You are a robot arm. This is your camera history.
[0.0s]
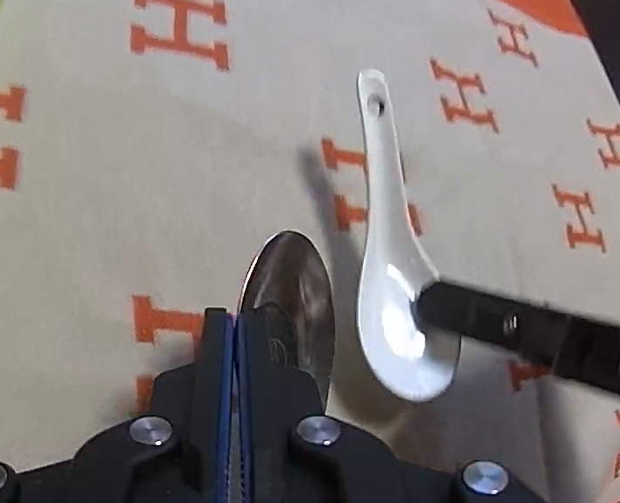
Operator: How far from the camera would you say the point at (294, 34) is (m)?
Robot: About 0.258 m.
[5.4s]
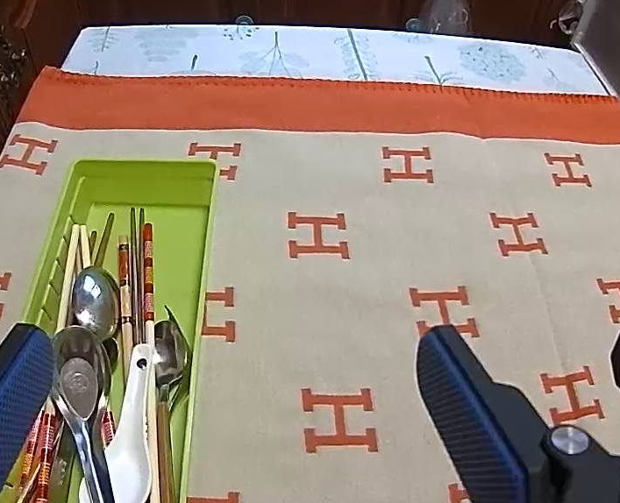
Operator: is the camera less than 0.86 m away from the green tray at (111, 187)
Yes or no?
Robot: Yes.
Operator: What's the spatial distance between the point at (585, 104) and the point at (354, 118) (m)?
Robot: About 0.291 m.
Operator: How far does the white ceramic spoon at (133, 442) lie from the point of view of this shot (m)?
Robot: About 0.297 m.
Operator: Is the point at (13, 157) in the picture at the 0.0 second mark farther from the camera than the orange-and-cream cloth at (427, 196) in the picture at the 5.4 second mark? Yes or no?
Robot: No.
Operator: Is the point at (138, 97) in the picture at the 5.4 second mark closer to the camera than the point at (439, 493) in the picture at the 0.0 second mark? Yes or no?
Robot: No.
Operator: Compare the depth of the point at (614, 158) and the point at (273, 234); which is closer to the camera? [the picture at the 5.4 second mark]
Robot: The point at (273, 234).
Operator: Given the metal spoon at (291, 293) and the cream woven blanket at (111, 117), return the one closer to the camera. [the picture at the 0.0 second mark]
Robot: The metal spoon.
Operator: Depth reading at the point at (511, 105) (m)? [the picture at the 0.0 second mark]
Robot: About 0.335 m.
